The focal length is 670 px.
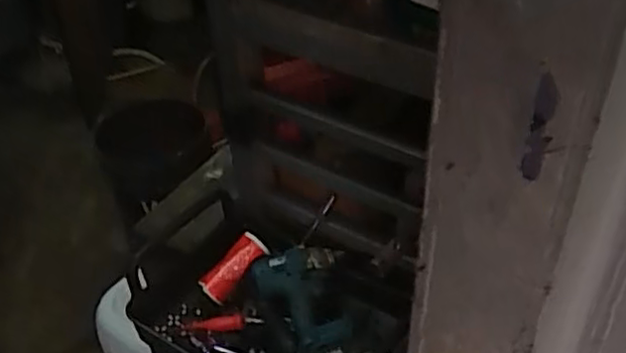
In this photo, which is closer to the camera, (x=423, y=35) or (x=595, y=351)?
(x=595, y=351)

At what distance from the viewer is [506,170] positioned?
0.259m

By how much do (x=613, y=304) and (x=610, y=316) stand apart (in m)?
0.011

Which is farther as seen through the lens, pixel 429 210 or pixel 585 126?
pixel 429 210

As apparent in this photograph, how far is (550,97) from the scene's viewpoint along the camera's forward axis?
0.762 feet

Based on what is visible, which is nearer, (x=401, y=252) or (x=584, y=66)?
(x=584, y=66)

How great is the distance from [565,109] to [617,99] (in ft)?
0.341

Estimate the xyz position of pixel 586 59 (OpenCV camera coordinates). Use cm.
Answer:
(8.8, -3.7, 21.6)

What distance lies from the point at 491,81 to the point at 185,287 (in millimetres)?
1012

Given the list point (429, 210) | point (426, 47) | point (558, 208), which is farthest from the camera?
point (426, 47)

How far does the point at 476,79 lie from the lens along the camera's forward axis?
0.250 m

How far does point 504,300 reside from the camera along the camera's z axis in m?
0.303

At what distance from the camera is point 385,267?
104.0 cm

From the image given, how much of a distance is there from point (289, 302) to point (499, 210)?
2.609ft

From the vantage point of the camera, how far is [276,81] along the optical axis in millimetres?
1242

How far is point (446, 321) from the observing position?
0.336 meters

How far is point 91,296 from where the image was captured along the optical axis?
2133 millimetres

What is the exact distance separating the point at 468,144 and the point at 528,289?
0.237 feet

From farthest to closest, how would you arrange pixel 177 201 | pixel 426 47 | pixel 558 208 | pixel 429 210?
pixel 177 201
pixel 426 47
pixel 429 210
pixel 558 208

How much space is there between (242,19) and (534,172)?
74.6cm

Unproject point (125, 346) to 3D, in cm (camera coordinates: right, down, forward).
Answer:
(-35.7, 32.4, 128.5)

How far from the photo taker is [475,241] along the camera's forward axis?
0.952ft

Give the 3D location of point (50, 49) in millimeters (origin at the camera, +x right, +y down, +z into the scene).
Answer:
(-1001, -485, 2572)
